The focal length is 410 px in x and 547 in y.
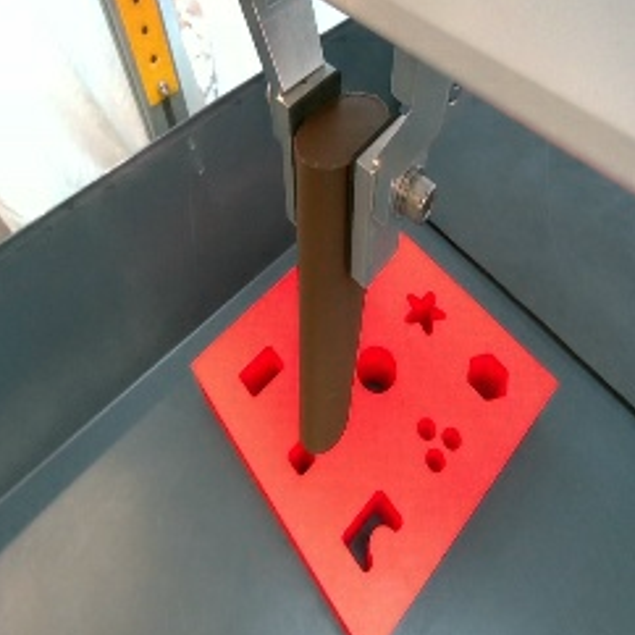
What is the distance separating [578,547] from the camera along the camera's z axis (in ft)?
1.109

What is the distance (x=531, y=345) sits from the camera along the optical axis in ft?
1.382

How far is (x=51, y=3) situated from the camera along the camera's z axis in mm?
347

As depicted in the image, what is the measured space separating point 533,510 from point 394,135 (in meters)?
0.334

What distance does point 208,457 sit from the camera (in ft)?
1.259

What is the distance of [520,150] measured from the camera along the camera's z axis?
428 millimetres

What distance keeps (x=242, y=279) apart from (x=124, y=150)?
18.8 cm

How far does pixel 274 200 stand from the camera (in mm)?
455

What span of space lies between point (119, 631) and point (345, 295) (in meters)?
0.311

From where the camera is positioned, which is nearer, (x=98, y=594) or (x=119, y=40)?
(x=98, y=594)

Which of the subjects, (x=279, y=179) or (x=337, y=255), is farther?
(x=279, y=179)

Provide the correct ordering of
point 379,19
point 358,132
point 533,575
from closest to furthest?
point 379,19, point 358,132, point 533,575

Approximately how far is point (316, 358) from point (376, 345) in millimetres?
206

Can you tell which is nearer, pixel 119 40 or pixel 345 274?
pixel 345 274

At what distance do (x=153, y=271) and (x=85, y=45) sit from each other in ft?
0.564

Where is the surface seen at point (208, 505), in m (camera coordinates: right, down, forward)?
(-0.097, 0.126, 0.365)

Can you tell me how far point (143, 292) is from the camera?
394 mm

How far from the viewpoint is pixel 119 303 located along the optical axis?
15.07 inches

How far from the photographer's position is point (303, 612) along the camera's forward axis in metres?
0.326

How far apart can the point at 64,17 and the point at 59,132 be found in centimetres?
9.3

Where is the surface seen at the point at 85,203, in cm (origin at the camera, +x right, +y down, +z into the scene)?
(-19.1, -7.1, 33.5)

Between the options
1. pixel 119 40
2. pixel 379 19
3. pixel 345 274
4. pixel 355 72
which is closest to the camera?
pixel 379 19

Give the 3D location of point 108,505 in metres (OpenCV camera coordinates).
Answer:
(-0.189, 0.127, 0.368)
